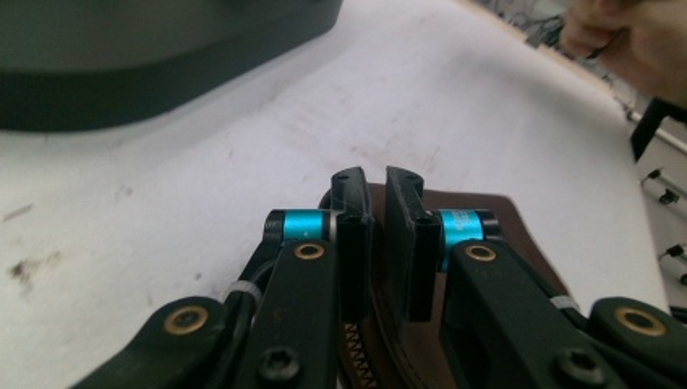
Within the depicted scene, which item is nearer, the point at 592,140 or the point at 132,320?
the point at 132,320

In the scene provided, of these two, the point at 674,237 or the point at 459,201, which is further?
the point at 674,237

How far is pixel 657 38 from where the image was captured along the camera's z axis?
27.6 centimetres

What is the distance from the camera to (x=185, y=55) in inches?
6.16

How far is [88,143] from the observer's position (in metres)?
0.146

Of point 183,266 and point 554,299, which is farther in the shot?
point 183,266

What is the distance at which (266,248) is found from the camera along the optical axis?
0.083 metres

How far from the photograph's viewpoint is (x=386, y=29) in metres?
0.316

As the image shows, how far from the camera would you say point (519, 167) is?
248mm

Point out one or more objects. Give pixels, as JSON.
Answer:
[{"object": "pouch", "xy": [501, 219]}]

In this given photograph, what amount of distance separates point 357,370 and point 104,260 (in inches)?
3.69

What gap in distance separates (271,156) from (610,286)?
0.207 m

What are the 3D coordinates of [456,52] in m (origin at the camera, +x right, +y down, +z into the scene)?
(0.108, -0.137, 0.337)

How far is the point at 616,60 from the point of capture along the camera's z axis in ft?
1.032

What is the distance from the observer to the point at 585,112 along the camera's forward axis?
35.8 centimetres

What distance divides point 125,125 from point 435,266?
148 mm

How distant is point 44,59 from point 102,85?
0.159ft

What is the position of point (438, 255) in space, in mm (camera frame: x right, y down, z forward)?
(23, 15, 85)
